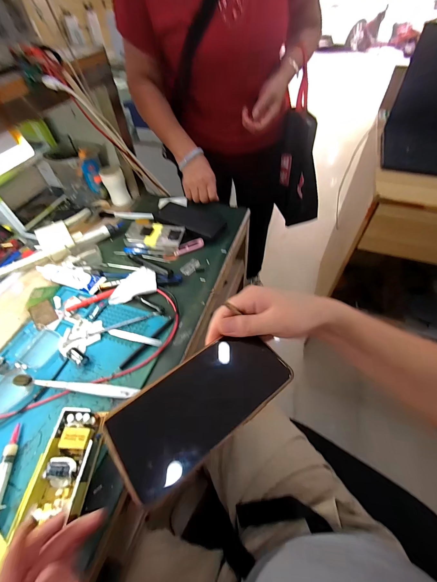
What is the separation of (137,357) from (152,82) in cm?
61.7

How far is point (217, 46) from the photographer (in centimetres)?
55.8

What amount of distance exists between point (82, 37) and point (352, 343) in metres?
2.081

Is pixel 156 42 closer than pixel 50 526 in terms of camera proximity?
No

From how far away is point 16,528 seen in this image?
26.5cm

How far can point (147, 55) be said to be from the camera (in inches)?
21.65

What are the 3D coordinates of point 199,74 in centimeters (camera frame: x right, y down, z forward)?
(-4.6, -50.8, 59.1)

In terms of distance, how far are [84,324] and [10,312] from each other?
0.156 m

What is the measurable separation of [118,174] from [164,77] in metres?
0.241

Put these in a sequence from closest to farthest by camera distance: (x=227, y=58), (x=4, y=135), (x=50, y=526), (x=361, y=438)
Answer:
(x=50, y=526) → (x=4, y=135) → (x=227, y=58) → (x=361, y=438)

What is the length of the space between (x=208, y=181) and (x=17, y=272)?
1.503ft

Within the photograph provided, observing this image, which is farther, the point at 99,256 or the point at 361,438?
the point at 361,438

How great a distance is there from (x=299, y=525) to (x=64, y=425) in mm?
388

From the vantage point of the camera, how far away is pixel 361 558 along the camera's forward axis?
29.9cm

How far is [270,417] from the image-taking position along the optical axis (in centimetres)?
55.5

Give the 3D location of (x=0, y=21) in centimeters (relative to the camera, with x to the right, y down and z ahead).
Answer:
(-29.6, -36.7, 34.4)

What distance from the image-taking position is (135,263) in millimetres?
524

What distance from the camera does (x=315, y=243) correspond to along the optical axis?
1.563 meters

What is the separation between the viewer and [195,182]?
610 mm

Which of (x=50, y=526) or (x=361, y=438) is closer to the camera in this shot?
(x=50, y=526)

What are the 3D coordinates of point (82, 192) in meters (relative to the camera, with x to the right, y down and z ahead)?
(-0.341, -0.246, 0.632)

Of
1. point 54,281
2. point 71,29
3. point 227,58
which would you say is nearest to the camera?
point 54,281

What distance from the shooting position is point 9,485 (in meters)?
0.307
